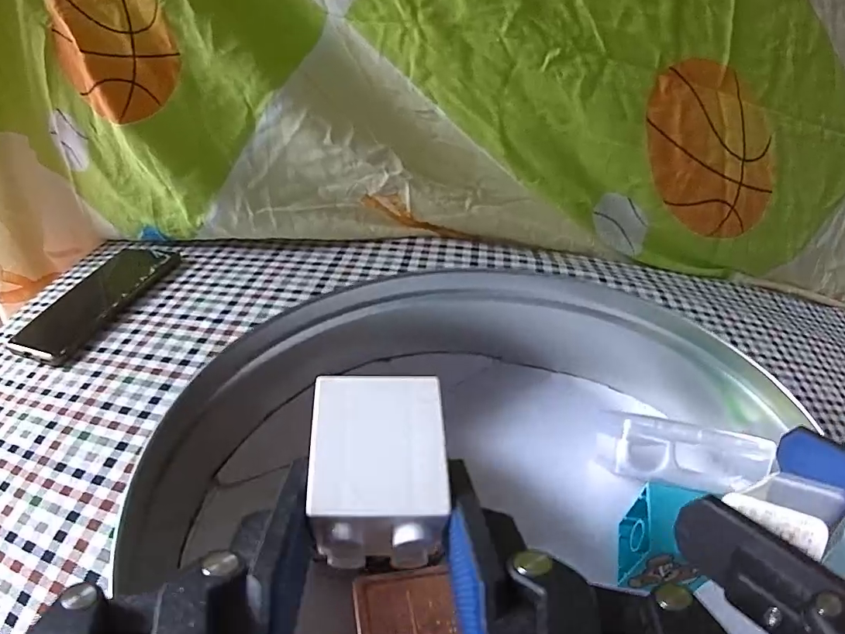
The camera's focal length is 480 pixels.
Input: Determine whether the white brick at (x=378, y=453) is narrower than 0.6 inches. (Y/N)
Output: N
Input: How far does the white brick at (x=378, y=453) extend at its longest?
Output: 45 millimeters
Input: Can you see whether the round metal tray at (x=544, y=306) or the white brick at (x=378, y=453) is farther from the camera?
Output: the round metal tray
